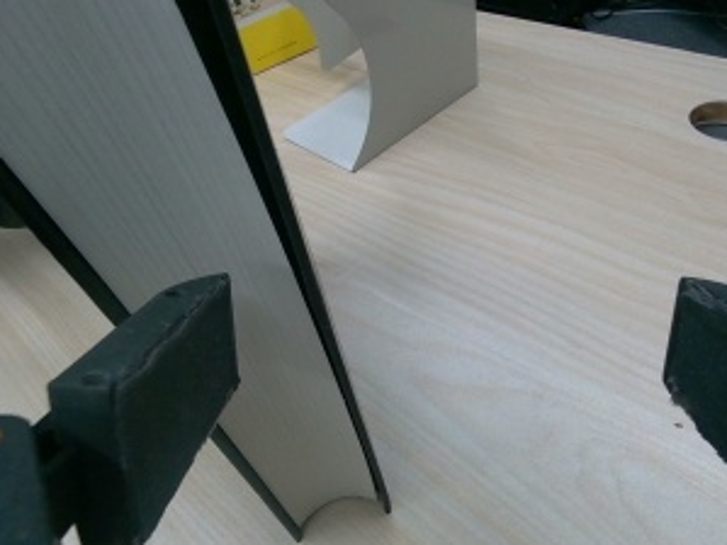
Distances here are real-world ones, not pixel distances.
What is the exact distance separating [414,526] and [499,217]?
17.4cm

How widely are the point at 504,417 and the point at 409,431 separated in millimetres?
40

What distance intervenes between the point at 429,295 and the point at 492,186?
9.3 cm

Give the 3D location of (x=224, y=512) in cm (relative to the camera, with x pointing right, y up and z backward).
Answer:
(-5.4, -9.5, -21.5)

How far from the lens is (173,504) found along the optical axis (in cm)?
22.1

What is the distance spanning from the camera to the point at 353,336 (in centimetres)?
26.1

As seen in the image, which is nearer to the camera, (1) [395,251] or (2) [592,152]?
(1) [395,251]

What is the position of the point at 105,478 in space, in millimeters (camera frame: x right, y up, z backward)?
(-30, -24, -64)

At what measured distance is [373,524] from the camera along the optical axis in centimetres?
20.1

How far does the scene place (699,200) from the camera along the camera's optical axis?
28.2cm

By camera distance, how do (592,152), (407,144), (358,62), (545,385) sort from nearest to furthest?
1. (545,385)
2. (592,152)
3. (407,144)
4. (358,62)

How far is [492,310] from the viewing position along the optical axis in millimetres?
257

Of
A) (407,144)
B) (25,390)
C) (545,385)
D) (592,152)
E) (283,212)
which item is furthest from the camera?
(407,144)

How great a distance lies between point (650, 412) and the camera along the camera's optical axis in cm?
20.9

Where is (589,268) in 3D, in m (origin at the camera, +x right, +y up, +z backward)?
(0.116, 0.002, -0.263)

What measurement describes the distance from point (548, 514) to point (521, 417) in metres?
0.04

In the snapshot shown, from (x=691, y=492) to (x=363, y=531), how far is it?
0.12 metres

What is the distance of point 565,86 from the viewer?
0.38 meters

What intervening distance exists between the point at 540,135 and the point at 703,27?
175.1cm

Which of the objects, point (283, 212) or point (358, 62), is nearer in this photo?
point (283, 212)

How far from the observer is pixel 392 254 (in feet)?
0.97

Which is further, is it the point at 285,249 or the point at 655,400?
the point at 655,400

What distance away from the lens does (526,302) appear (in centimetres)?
25.7
